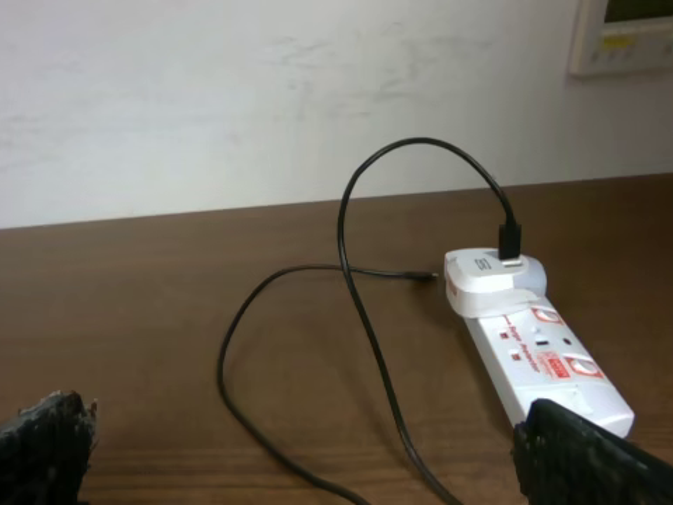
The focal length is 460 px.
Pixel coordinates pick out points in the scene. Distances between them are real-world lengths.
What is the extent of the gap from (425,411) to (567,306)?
177 mm

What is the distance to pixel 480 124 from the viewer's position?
599 mm

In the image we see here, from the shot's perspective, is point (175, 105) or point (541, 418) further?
point (175, 105)

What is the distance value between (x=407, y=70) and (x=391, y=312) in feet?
1.037

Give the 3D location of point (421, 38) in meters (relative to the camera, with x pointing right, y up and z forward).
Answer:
(0.100, 0.254, 0.544)

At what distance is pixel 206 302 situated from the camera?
1.427 ft

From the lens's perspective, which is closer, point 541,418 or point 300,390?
point 541,418

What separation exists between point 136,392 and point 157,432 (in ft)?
0.157

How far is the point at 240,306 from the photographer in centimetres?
42.8

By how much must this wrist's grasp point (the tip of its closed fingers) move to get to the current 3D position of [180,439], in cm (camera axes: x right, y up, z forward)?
(-9.8, -9.0, 20.2)

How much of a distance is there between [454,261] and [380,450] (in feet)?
0.524

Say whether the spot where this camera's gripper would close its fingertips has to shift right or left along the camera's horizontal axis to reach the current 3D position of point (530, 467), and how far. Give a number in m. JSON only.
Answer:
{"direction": "right", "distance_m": 0.046}

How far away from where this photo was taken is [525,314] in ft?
1.140

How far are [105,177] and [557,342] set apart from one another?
56.0cm

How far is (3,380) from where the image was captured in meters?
0.351

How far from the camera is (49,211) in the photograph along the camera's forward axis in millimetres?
609

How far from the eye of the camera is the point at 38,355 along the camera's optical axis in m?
0.377

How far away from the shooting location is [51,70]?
1.718 ft

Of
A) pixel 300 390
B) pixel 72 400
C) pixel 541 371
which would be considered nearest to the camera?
pixel 72 400

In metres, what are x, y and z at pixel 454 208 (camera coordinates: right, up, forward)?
(0.150, 0.056, 0.592)

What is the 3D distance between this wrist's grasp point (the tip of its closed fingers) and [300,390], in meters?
0.247

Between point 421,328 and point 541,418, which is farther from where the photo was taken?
point 421,328

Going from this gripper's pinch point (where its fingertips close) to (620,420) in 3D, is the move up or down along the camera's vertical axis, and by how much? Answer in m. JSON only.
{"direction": "down", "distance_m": 0.062}

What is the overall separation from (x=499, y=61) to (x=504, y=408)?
0.430 meters

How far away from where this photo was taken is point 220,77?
54.6cm

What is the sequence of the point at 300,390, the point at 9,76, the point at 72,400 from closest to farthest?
the point at 72,400 < the point at 300,390 < the point at 9,76

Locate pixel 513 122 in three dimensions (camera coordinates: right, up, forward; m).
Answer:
(0.228, 0.168, 0.601)
